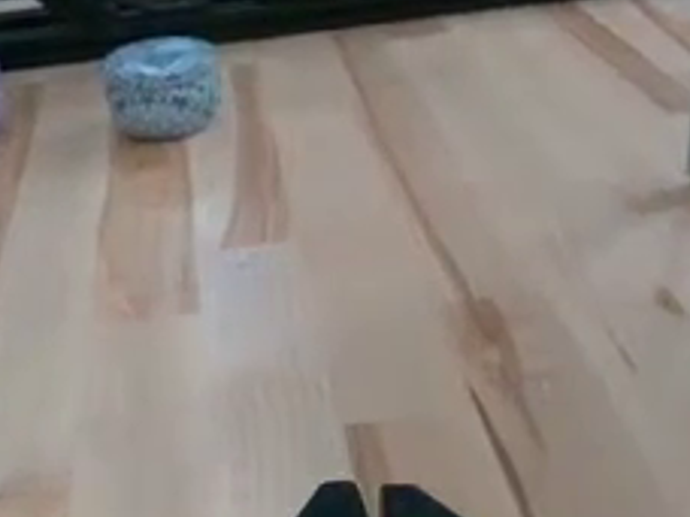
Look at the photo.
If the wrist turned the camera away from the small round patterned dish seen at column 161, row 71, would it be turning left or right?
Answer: Right
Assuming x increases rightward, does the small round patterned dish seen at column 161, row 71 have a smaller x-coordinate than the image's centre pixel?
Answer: Yes
